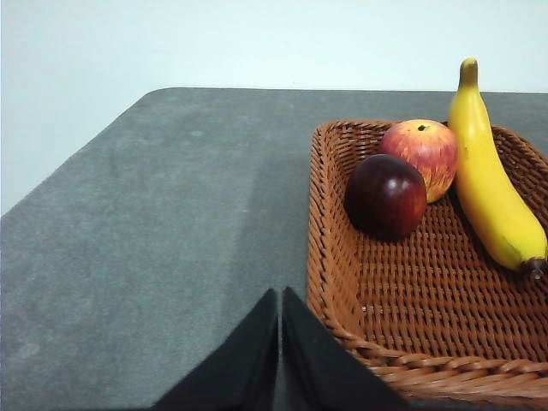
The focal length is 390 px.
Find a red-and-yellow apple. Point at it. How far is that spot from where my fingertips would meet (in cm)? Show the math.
Where the fingertips would meet: pixel (283, 299), depth ≈ 12.3 cm
Red-and-yellow apple: pixel (421, 154), depth ≈ 32.5 cm
Forward = object depth − fingertip depth = 32.5 − 12.3 = 20.2 cm
Right of the fingertips ≈ 11.7 cm
Down from the fingertips ≈ -7.3 cm
Distance = √(forward² + right² + down²) = √(20.2² + 11.7² + (-7.3)²) = 24.5 cm
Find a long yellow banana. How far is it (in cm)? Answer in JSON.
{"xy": [488, 180], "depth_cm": 31.9}
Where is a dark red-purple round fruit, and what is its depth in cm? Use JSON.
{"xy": [385, 195], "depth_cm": 29.0}
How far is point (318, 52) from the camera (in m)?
0.658
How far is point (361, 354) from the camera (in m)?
0.178
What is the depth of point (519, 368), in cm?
16.4
